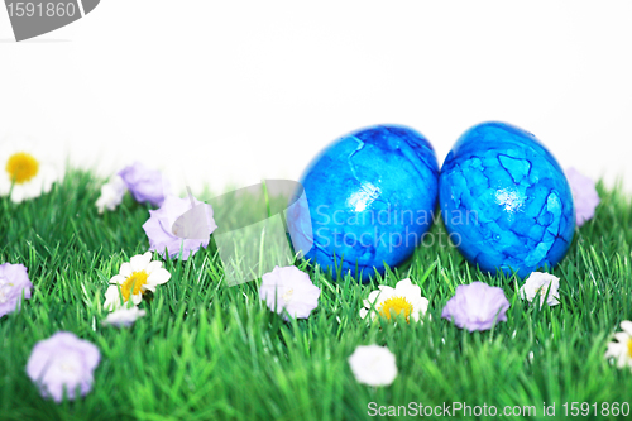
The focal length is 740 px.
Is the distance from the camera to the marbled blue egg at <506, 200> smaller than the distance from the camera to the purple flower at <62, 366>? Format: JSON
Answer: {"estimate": false}
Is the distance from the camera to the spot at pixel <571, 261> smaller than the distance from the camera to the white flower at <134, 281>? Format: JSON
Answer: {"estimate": false}
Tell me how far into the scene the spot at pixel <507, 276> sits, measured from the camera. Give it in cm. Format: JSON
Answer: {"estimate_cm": 27.0}
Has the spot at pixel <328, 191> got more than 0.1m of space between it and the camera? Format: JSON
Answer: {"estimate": true}
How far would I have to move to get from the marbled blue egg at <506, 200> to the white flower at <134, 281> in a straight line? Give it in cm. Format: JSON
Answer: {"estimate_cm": 13.2}
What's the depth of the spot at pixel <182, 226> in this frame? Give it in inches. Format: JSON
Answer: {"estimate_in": 11.3}
